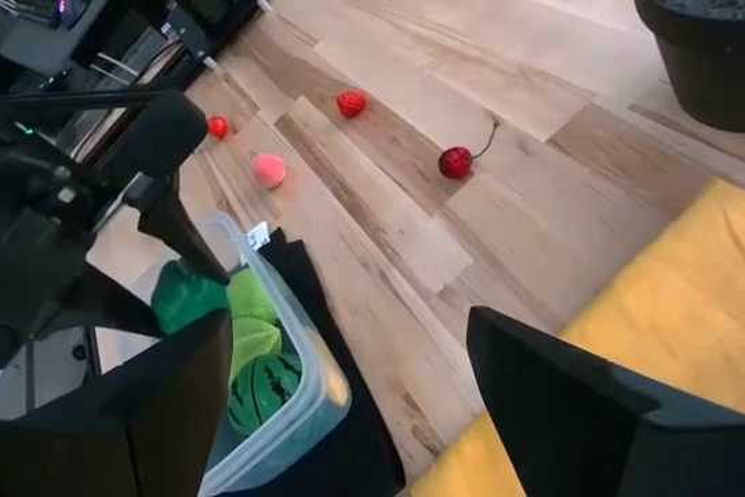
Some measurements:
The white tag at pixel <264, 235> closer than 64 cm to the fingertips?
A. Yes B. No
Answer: A
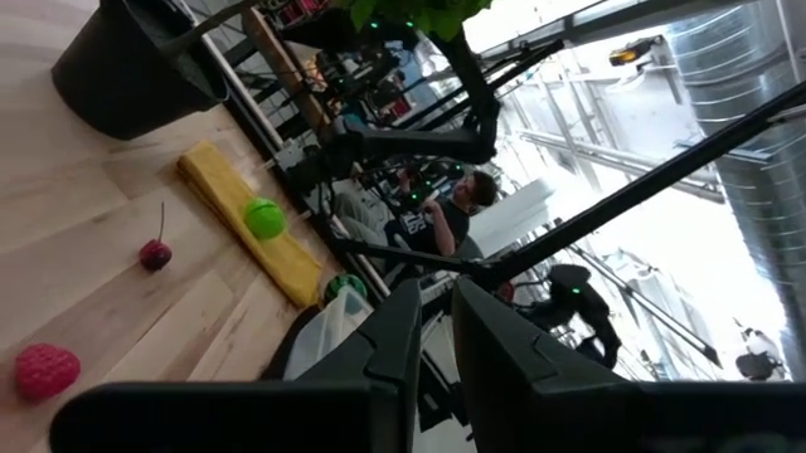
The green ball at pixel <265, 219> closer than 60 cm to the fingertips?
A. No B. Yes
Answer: B
